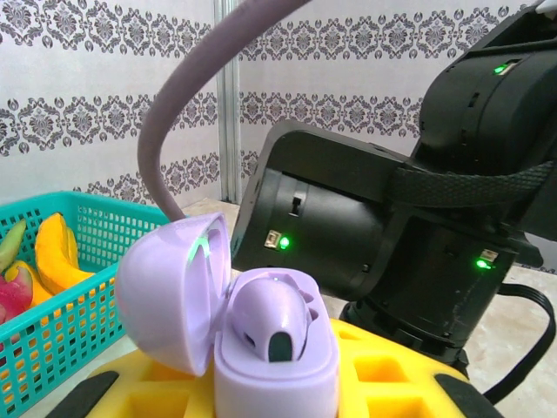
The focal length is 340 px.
the case seen at column 277, row 367 depth (from camera) (metres):
0.058
measured depth of the surface at column 454, row 272 (metres):
0.143
the surface at column 156, row 16 depth value (metres):
0.596
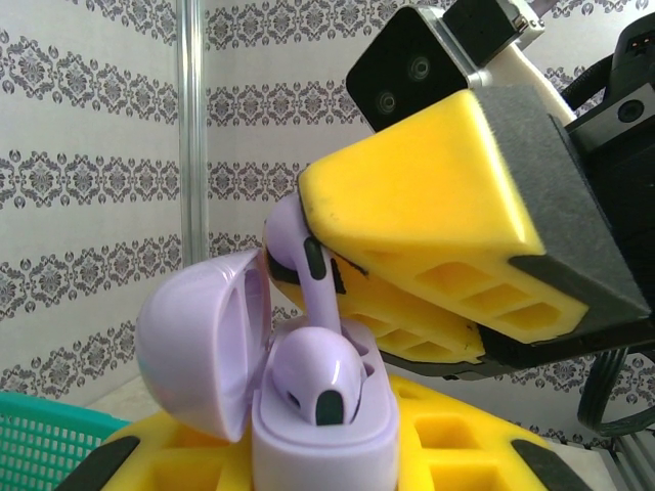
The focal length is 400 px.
the surface at column 243, row 304 depth (from camera) (metres):
0.065
measured depth of the surface at column 272, row 100 (metres):
0.700
the lilac charging case seen at column 324, row 440 depth value (metres):
0.048
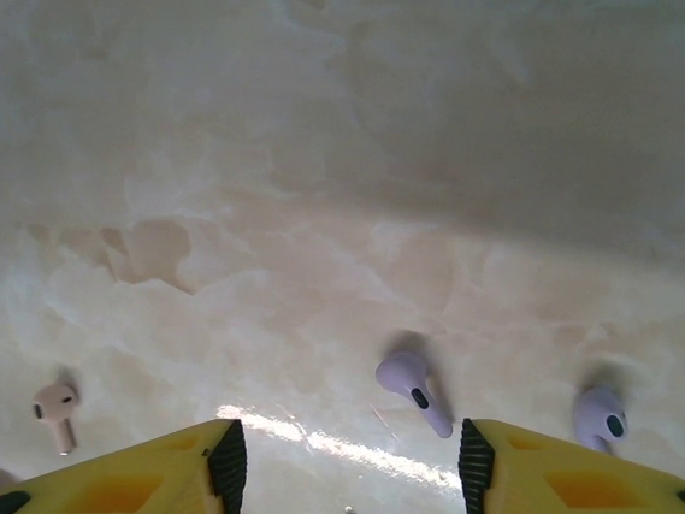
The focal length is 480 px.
the lilac earbud seen at column 413, row 387 depth (from camera) (metres):
0.146
measured depth of the surface at column 177, row 295 (metres):
0.182
the pale pink earbud seen at column 57, row 405 depth value (metres):
0.192
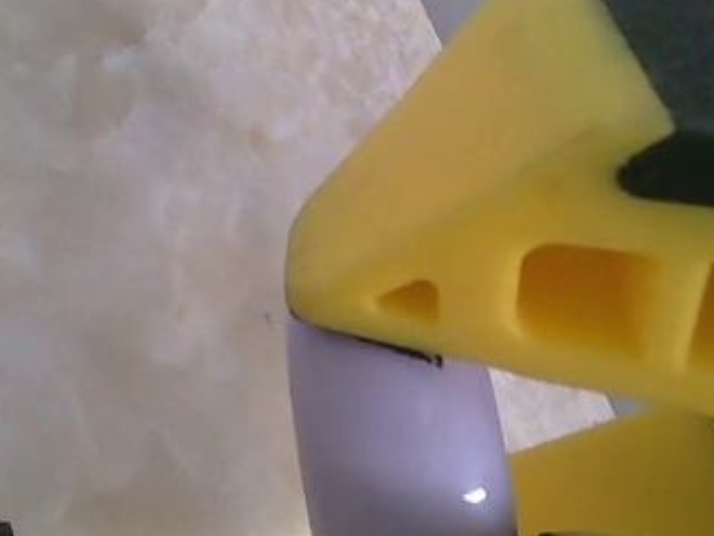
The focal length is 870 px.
the case seen at column 405, row 515 depth (from camera) (metres):
0.080
measured depth of the surface at column 88, row 218 (metres):
0.163
the surface at column 42, row 288 depth value (metres):
0.145
